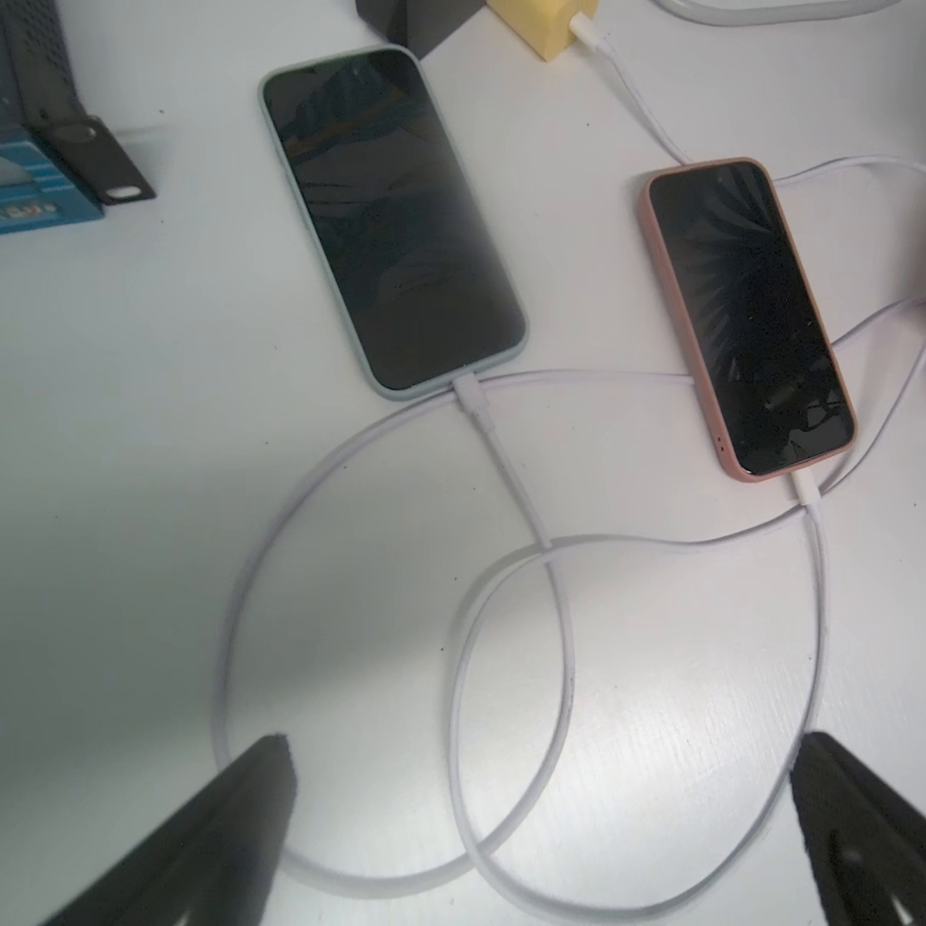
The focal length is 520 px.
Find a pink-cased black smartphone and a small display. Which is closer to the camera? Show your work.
Pink-cased black smartphone: at (745, 316), depth: about 25.3 cm
Small display: at (390, 207), depth: about 22.7 cm
Compare the depths: 22.7 < 25.3
Closer: small display
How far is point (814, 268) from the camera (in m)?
0.28
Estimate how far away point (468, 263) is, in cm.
23.0
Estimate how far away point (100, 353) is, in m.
0.20
